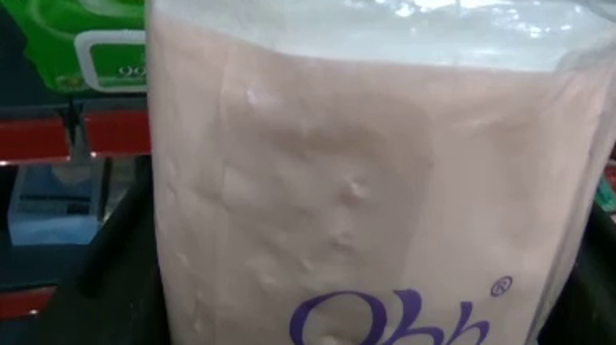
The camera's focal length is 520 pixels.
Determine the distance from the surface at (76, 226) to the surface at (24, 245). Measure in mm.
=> Approximately 79 millimeters.
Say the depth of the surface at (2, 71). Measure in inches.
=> Approximately 16.5 inches.
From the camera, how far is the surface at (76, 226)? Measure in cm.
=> Approximately 74.8 centimeters.
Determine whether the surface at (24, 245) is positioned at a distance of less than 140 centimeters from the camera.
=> Yep.
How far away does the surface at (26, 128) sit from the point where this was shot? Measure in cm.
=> Approximately 40.9 centimeters.
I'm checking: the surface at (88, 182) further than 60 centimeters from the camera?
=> Yep.
